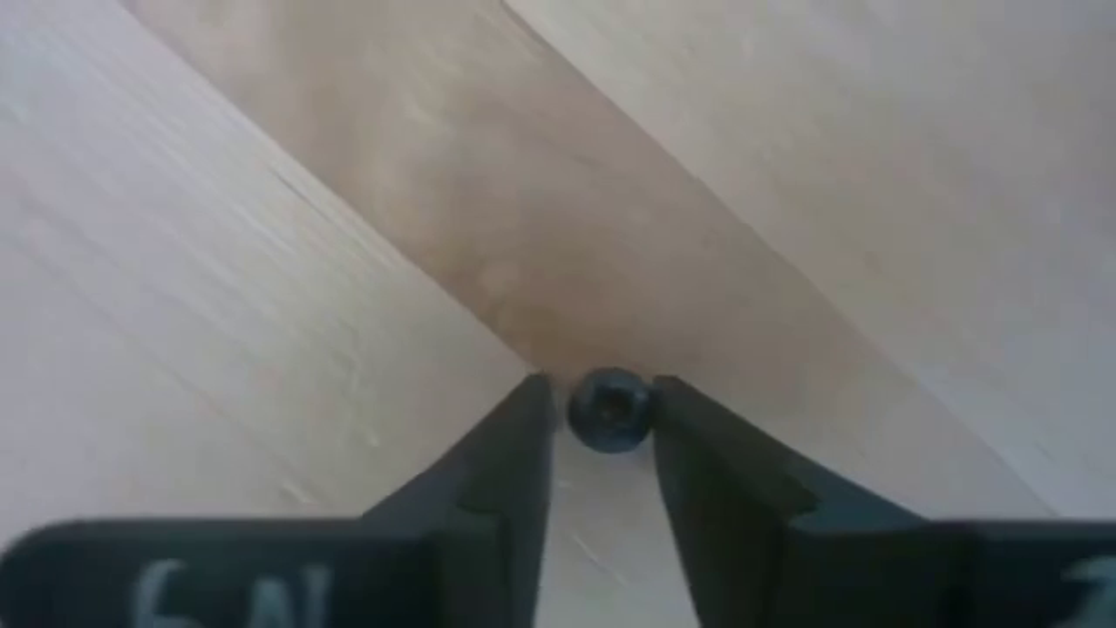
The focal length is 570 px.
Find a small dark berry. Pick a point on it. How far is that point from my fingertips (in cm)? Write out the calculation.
Where the fingertips would meet: pixel (613, 409), depth ≈ 10.9 cm
Small dark berry: pixel (612, 410), depth ≈ 9.4 cm
Forward = object depth − fingertip depth = 9.4 − 10.9 = -1.5 cm
Right of the fingertips ≈ -0.1 cm
Down from the fingertips ≈ -0.2 cm
Total distance = √(forward² + right² + down²) = √((-1.5)² + (-0.1)² + (-0.2)²) = 1.5 cm
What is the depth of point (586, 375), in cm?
9.5
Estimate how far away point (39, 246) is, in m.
0.092
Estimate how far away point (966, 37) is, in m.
0.092
